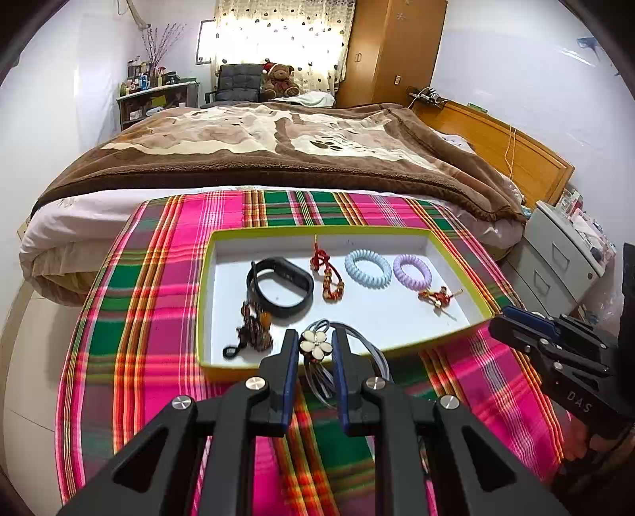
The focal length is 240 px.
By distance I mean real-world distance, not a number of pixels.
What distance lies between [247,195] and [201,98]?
7.630 ft

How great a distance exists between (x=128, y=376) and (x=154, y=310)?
69 millimetres

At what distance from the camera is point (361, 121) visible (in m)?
1.311

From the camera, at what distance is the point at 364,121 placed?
52.12 inches

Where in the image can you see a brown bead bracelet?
[254, 328]

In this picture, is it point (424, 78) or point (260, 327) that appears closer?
point (260, 327)

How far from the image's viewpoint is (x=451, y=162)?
2.944 ft

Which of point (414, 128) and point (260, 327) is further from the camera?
point (414, 128)

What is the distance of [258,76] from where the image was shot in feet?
5.492

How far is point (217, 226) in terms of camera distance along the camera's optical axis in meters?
0.292

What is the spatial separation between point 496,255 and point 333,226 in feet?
2.786

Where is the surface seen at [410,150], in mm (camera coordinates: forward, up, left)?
(1057, 622, -491)

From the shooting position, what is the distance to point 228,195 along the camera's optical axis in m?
0.342

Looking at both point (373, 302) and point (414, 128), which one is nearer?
point (373, 302)

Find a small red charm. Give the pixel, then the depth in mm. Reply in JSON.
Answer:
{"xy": [437, 297], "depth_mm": 244}

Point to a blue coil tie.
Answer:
[368,269]

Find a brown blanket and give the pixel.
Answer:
(278, 151)

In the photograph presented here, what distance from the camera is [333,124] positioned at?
1144 millimetres

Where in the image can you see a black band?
(280,287)

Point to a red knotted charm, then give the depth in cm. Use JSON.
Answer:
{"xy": [328, 274], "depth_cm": 23.5}

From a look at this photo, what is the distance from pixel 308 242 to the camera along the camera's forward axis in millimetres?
270

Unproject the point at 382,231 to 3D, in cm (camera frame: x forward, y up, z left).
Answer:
(28.8, 5.2, -8.5)

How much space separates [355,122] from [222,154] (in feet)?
3.404
